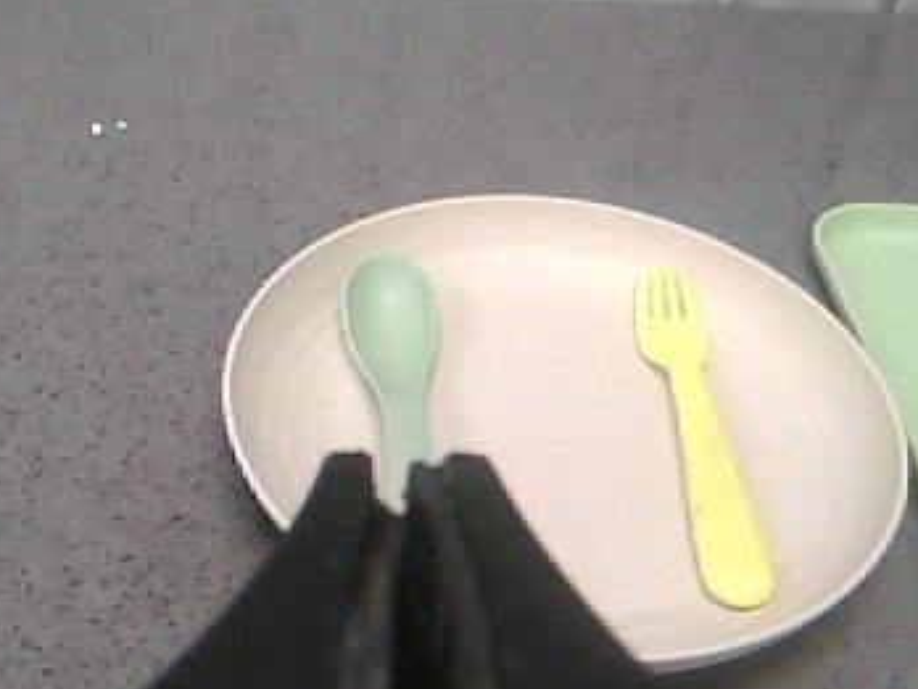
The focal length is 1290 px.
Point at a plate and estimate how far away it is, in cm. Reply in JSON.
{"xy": [547, 389], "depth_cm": 47.3}
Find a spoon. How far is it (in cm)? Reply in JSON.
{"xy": [389, 315], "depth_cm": 47.4}
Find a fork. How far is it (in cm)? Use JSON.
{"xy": [729, 547], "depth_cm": 40.3}
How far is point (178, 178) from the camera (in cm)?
58.4
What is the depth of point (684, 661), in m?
0.358
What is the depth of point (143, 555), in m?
0.402
